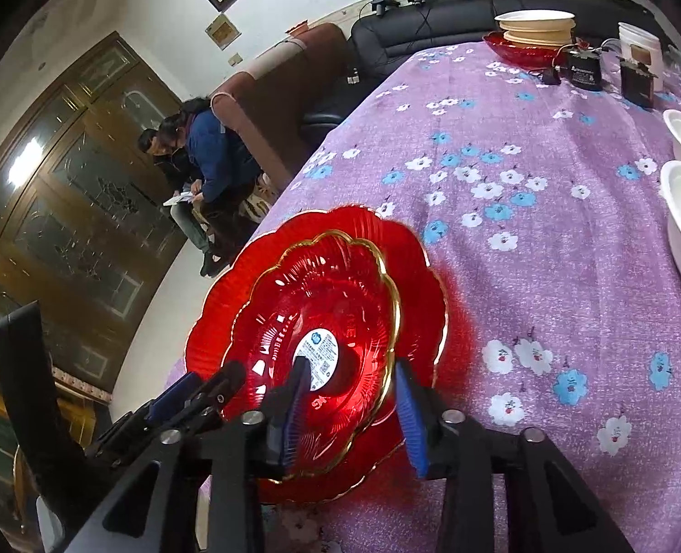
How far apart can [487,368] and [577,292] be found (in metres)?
0.079

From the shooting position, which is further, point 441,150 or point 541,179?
point 441,150

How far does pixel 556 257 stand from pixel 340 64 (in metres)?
1.740

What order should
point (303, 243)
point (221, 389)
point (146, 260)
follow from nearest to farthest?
point (221, 389), point (303, 243), point (146, 260)

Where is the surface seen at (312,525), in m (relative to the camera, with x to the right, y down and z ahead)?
(-0.018, 0.148, 0.117)

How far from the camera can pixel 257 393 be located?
195 mm

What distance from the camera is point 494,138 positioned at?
0.770 ft

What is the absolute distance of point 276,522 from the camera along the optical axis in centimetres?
12.6

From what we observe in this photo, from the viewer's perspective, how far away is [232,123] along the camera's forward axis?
1.135 meters

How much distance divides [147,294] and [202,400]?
3050mm

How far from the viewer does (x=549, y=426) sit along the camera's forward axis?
10.0 cm

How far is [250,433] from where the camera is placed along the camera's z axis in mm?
69

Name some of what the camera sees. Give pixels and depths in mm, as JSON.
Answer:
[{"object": "smaller gold-rimmed plate", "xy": [336, 283], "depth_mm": 210}, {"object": "larger red plate", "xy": [213, 311], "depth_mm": 227}]

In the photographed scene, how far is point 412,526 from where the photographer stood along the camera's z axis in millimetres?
101

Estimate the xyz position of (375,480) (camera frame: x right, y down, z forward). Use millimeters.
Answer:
(19, 114, 127)

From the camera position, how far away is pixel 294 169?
1.362m

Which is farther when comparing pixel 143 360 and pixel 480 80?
pixel 143 360

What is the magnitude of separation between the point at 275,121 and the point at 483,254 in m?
1.306
